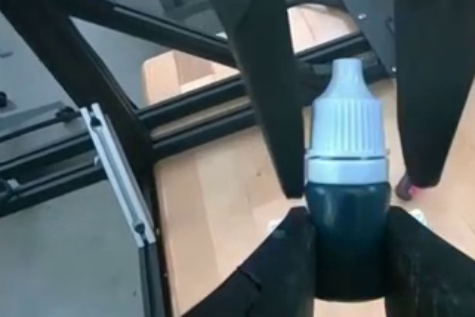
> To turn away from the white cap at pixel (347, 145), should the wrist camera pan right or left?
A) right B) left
B
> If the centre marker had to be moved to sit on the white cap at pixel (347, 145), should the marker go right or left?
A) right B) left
A
